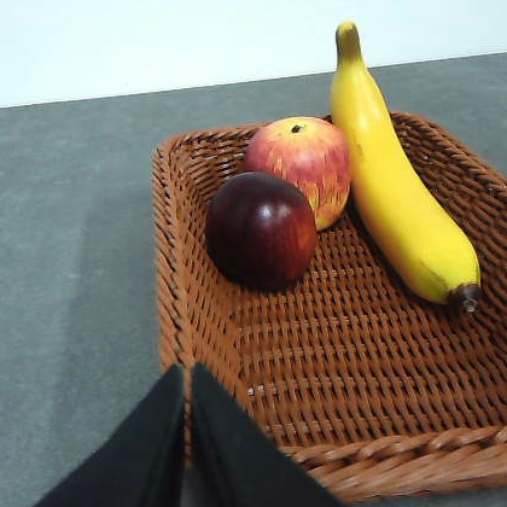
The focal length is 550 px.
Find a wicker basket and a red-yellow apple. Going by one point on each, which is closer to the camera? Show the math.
Wicker basket: at (299, 357), depth ≈ 27.9 cm
Red-yellow apple: at (302, 163), depth ≈ 33.2 cm
Compare the depths: 27.9 < 33.2
Closer to the camera: wicker basket
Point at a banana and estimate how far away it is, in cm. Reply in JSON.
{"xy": [396, 188], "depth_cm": 33.1}
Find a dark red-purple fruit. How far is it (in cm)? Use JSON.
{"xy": [262, 229], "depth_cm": 29.5}
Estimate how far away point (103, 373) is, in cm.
29.1
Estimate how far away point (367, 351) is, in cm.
27.8
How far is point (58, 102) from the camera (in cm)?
70.9
